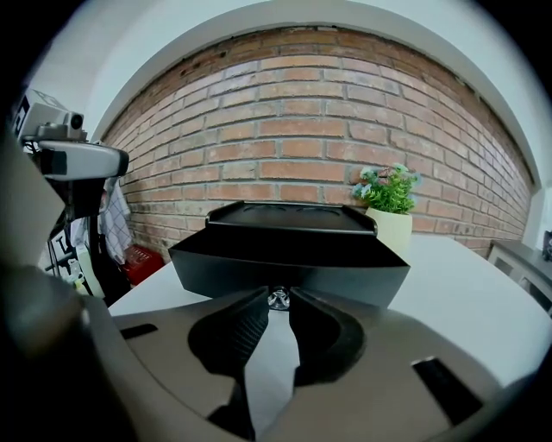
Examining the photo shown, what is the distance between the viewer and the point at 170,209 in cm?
47.4

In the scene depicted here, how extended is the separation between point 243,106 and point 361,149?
365 mm

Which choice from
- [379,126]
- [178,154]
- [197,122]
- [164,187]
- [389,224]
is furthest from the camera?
[164,187]

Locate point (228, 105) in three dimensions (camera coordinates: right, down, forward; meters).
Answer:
(-0.154, -0.364, 0.317)

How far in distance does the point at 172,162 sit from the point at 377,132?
0.713m

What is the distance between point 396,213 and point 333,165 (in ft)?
0.653

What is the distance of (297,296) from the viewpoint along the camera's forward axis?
0.286 ft

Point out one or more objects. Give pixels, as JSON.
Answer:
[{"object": "small silver knob", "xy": [278, 299]}]

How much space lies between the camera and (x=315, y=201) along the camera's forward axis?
1.171ft

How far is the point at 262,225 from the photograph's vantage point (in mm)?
168

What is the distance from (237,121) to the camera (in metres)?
0.329

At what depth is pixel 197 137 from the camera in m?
0.365

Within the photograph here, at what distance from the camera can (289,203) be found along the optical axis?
14.66 inches

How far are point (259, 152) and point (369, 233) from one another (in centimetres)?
33.8

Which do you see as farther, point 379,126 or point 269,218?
point 379,126

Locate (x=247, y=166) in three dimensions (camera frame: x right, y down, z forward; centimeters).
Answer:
(-9.1, -16.3, 36.3)

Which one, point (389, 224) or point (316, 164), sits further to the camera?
point (316, 164)

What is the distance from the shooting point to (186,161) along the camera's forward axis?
0.397 metres
